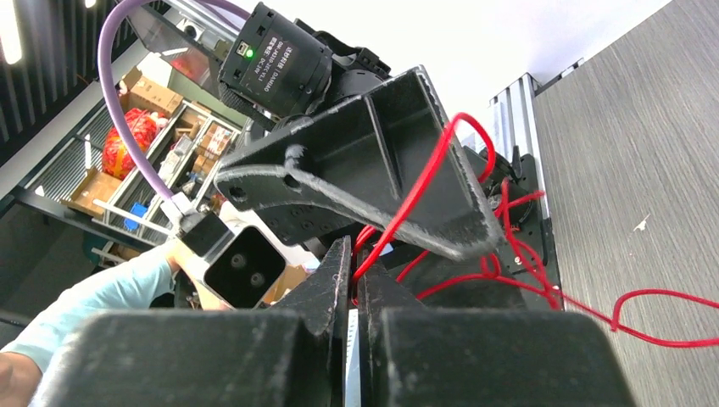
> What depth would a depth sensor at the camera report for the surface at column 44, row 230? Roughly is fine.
~3278 millimeters
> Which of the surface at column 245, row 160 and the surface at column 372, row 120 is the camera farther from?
the surface at column 245, row 160
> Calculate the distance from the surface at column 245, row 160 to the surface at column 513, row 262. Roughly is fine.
~443 millimeters
